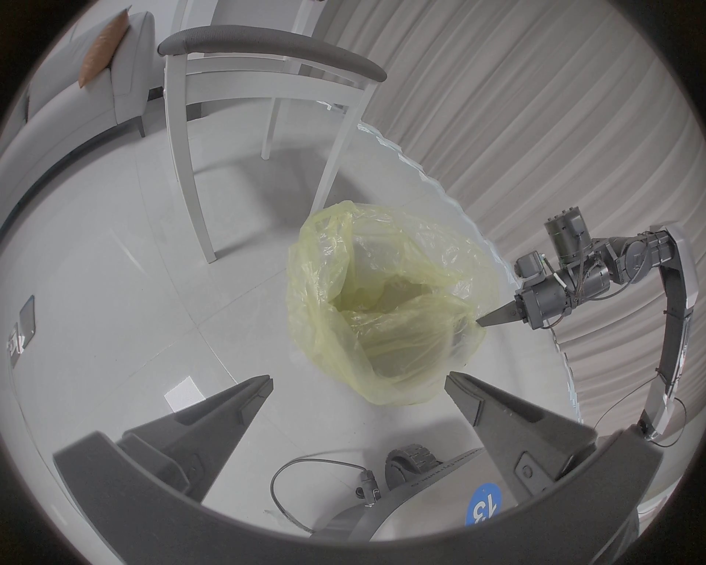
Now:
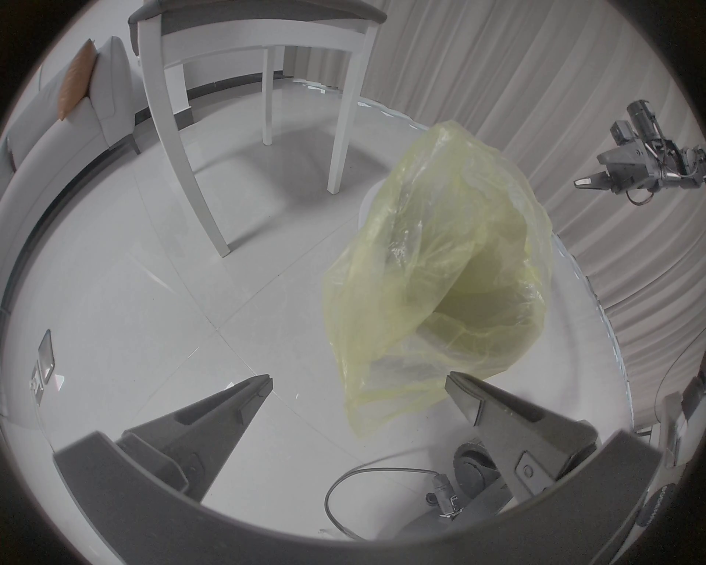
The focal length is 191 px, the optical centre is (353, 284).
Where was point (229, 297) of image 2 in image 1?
[210, 300]
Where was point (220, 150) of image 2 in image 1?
[221, 154]
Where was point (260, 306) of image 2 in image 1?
[236, 312]
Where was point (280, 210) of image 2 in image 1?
[265, 228]
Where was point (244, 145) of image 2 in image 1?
[243, 154]
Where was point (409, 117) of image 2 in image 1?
[401, 149]
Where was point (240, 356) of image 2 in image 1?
[214, 351]
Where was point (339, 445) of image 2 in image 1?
[287, 436]
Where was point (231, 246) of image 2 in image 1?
[218, 254]
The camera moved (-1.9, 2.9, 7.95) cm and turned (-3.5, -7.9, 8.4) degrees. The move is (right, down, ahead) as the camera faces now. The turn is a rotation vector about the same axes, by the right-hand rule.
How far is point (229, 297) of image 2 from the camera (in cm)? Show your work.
In image 1: (210, 300)
Lens distortion: too large to triangulate
Estimated depth ≈ 33.1 cm
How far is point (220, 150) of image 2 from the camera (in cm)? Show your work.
In image 1: (221, 154)
Lens distortion: too large to triangulate
Estimated depth ≈ 52.2 cm
